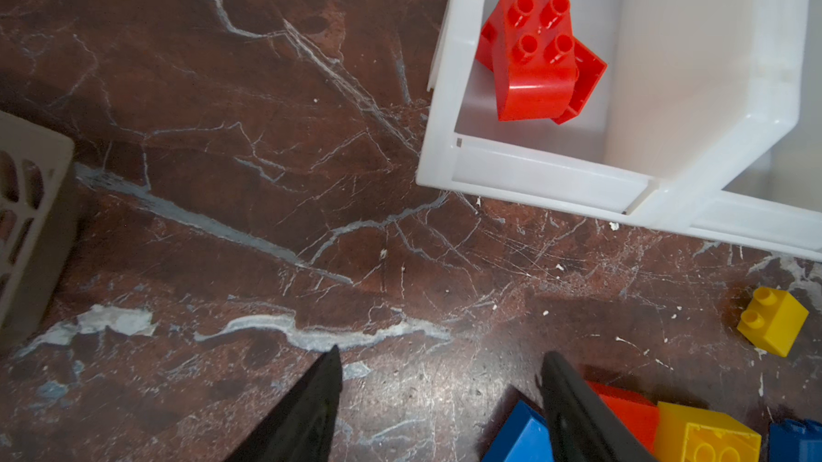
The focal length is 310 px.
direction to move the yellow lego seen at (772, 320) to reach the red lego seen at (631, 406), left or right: left
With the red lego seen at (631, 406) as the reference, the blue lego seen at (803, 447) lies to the right in the picture.
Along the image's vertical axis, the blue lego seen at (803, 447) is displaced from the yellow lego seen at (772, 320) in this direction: down.
